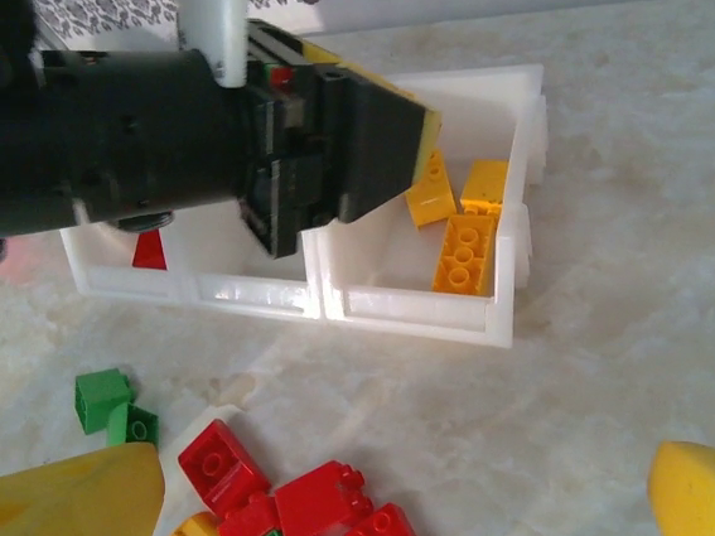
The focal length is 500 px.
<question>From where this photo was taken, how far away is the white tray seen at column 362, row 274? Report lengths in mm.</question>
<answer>345</answer>
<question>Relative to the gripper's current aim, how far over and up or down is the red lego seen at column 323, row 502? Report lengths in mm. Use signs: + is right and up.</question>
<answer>(-43, -147)</answer>
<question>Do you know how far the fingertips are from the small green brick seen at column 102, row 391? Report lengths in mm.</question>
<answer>347</answer>
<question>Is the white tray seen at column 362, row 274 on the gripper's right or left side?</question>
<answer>left</answer>
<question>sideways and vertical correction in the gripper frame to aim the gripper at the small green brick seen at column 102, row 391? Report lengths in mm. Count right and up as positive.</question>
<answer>(-219, -156)</answer>
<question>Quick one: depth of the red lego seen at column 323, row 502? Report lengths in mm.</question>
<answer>261</answer>
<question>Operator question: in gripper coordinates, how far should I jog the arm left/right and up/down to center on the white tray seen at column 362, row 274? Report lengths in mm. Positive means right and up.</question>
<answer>(-28, -74)</answer>
